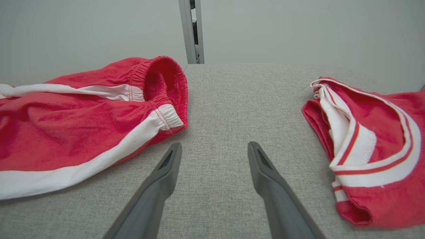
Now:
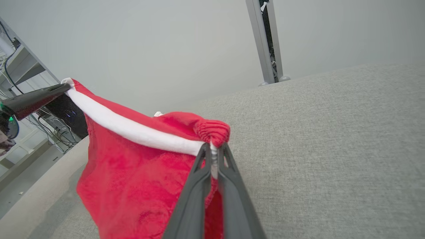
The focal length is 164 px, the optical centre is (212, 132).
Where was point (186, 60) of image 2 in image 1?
[110, 25]
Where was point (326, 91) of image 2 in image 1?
[214, 71]
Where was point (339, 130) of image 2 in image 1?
[208, 92]
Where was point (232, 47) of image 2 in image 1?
[160, 26]
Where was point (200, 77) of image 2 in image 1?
[125, 47]
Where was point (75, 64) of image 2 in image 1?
out of view
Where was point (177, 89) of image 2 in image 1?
[96, 55]
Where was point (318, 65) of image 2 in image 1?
[230, 64]
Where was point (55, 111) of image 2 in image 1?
out of view
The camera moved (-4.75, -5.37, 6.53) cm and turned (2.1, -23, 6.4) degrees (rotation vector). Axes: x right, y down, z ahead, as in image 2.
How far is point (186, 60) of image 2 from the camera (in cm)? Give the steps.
Same point in image 1: (110, 25)
Lens distortion: small
With the camera's turn undone = (110, 25) rotated by (-2.1, 23, -6.4) degrees = (179, 55)
Parallax in x = 179 - 186 = -7 px, too small to triangulate
Estimated depth: about 60.9 cm
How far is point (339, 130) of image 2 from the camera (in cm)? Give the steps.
Same point in image 1: (208, 92)
Lens distortion: small
With the camera's turn undone = (208, 92) rotated by (-2.1, 23, -6.4) degrees = (272, 93)
Parallax in x = 272 - 339 = -67 px
Pixels from centre = 272 - 212 = 60 px
Depth = (focal length * move right - pixels from centre * move ahead) / parallax = (164 * (-4.75) - 60 * 6.53) / (-67) = (-779 - 391.8) / (-67) = -1170.8 / (-67) = 17.5 cm
